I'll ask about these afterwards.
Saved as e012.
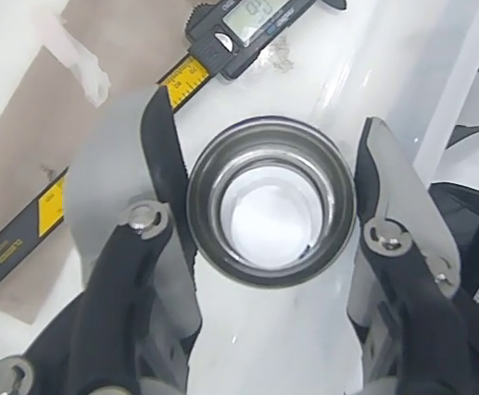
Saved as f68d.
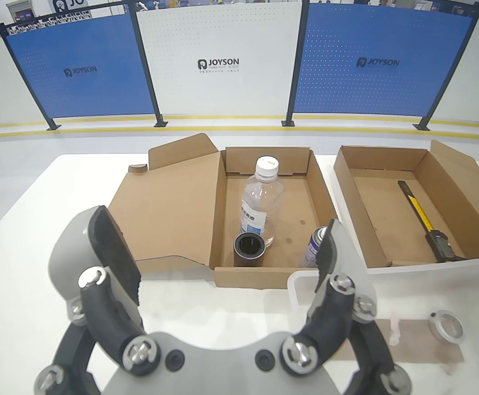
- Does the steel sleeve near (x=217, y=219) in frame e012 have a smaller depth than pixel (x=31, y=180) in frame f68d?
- yes
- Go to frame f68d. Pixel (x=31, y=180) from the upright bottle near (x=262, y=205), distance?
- 98.0 inches
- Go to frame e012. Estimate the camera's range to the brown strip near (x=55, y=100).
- 8.2 inches
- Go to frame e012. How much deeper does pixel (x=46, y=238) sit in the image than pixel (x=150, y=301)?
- 5.1 inches
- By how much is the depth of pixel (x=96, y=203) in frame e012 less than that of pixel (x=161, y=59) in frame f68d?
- 77.5 inches
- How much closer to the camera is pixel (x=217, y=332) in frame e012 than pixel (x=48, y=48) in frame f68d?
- 67.1 inches
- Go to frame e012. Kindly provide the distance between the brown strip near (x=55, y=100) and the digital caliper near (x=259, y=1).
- 4.2 inches
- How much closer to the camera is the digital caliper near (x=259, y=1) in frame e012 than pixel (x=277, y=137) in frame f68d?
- 80.5 inches
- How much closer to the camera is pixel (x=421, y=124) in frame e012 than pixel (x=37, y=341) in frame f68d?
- 5.5 inches
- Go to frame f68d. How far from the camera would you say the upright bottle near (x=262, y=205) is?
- 12.7 inches
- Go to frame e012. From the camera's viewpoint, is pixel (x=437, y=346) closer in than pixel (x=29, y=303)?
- yes
